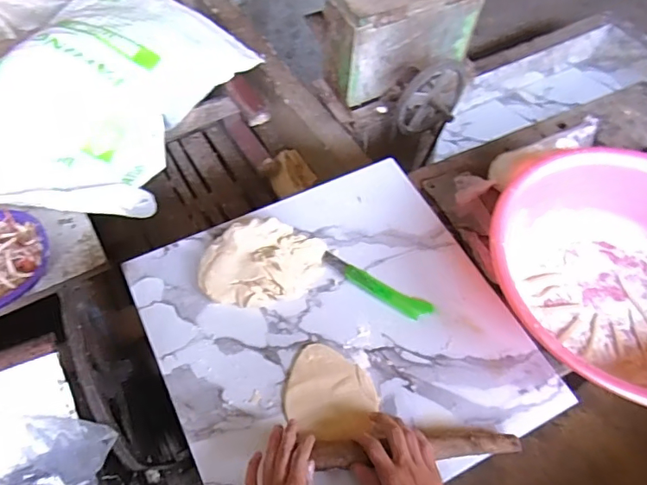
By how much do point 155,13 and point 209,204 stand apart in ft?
1.500

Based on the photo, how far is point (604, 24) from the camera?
7.899 ft

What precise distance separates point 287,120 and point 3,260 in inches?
29.40

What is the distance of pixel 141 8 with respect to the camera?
3.862 feet

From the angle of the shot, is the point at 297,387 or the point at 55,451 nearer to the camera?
the point at 55,451

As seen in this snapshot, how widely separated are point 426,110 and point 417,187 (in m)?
0.429

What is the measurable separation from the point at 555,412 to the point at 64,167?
1.009 meters

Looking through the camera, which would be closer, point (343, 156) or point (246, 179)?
point (343, 156)

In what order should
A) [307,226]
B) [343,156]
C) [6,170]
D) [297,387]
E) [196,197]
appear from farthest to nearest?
[196,197] → [343,156] → [6,170] → [307,226] → [297,387]

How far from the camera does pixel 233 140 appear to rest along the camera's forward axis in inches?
55.56

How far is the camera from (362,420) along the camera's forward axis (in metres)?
0.657

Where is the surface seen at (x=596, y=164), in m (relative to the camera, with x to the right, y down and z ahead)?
(0.459, -0.130, 0.853)

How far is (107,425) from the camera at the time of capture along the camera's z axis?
55.4cm

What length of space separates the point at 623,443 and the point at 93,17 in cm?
186.0

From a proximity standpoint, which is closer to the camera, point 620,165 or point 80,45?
point 620,165

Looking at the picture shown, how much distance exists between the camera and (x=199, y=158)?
4.667 feet

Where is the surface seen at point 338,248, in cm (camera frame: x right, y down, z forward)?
(2.3, 1.0, 81.0)

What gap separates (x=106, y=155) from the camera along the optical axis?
1094 mm

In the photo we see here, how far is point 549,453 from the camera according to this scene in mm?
1524

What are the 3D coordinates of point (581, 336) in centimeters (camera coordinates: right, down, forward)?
(39.5, 14.5, 76.2)

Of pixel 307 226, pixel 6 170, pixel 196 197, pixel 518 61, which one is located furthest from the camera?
pixel 518 61

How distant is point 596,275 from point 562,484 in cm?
101.2

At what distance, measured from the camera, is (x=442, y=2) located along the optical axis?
1.132 m
